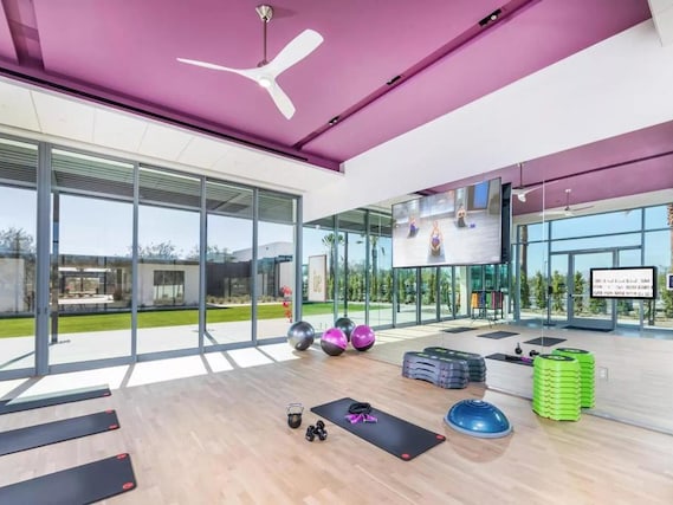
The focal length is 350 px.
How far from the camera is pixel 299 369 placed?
5550 mm

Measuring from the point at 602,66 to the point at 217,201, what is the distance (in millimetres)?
6133

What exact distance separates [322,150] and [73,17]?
393 cm

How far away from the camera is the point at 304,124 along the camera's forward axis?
5.27 m

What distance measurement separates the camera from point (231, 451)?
9.71 ft

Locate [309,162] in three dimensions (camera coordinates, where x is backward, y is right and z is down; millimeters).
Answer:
(-6430, -508, -1663)

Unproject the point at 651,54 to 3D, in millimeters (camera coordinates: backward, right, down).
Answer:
(-3182, 2833, -1781)

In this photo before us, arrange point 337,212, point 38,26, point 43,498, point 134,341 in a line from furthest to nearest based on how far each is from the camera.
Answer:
1. point 337,212
2. point 134,341
3. point 38,26
4. point 43,498

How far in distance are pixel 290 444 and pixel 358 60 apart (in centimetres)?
386

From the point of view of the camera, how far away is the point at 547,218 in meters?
4.74

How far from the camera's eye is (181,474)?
8.56ft

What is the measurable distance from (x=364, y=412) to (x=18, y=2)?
16.2ft

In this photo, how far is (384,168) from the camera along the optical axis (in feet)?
19.8

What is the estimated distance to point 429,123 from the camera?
17.3 ft

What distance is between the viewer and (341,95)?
4419 mm

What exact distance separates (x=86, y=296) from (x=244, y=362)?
110 inches

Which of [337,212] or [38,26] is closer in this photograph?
[38,26]

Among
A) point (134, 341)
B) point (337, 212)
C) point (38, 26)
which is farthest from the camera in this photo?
point (337, 212)

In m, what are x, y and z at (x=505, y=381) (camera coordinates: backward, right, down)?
(-4.87, 2.35, 1.79)

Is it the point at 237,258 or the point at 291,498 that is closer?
the point at 291,498

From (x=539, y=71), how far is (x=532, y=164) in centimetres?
103

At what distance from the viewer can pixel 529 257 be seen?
508cm

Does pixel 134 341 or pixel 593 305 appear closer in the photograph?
pixel 593 305
